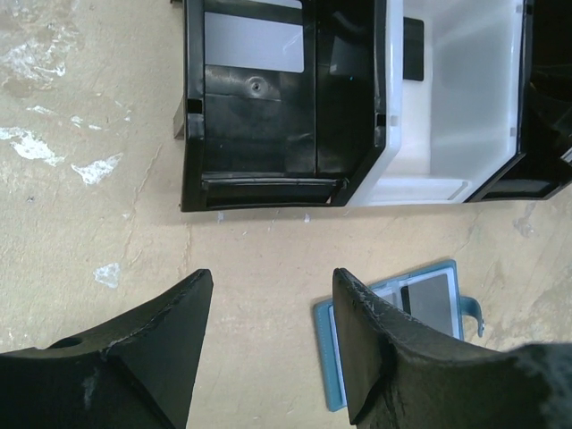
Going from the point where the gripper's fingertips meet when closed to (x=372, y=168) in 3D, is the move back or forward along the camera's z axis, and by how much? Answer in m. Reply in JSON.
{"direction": "forward", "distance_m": 0.081}

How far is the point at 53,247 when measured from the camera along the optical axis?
0.220 metres

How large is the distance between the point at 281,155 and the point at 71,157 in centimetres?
14.2

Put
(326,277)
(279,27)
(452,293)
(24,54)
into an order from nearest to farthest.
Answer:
(24,54), (279,27), (326,277), (452,293)

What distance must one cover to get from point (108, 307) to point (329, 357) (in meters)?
0.181

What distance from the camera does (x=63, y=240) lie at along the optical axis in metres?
0.221

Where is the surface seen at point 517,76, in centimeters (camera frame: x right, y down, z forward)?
(16.7, -10.4, 25.3)

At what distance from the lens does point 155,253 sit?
244 millimetres

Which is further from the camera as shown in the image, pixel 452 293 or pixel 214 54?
pixel 452 293

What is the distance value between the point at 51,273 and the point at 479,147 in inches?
12.71

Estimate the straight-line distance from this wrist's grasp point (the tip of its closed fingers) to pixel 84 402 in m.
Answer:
0.097

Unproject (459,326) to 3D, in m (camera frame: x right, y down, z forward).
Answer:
(0.171, 0.110, 0.348)

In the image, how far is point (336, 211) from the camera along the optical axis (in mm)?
296

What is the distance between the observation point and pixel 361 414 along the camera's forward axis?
92mm

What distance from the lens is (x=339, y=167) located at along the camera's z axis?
0.814ft

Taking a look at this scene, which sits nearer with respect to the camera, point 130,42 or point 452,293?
point 130,42

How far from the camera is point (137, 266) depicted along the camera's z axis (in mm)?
240

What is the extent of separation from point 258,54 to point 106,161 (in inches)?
5.19

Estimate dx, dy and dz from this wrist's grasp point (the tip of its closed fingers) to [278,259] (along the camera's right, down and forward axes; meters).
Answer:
(-0.001, 0.009, 0.132)

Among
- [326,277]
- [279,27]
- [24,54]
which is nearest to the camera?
[24,54]

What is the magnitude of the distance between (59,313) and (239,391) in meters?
0.144

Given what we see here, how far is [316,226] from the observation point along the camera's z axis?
291mm

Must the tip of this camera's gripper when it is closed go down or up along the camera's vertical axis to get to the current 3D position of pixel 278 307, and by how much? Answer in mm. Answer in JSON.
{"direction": "down", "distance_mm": 49}

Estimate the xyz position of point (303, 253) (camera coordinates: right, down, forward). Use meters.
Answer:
(0.011, 0.030, 0.288)

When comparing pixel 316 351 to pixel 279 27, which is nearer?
pixel 279 27

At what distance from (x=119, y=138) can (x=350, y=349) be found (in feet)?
0.664

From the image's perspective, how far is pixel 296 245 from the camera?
28.5 cm
